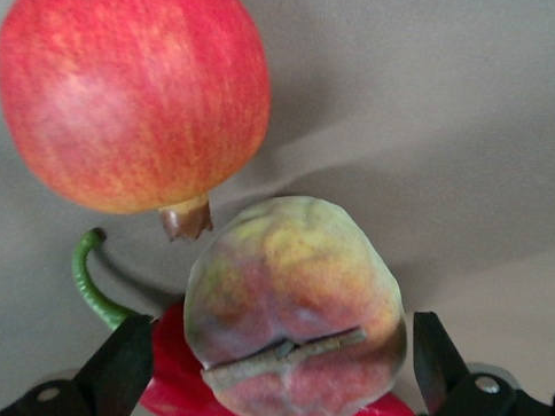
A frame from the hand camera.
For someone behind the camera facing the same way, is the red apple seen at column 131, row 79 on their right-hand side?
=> no
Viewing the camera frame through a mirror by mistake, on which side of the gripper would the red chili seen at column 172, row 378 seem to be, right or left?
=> right
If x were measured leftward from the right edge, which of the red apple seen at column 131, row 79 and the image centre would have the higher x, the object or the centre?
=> the object
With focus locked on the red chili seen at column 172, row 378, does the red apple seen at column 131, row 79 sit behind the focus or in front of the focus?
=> in front of the focus
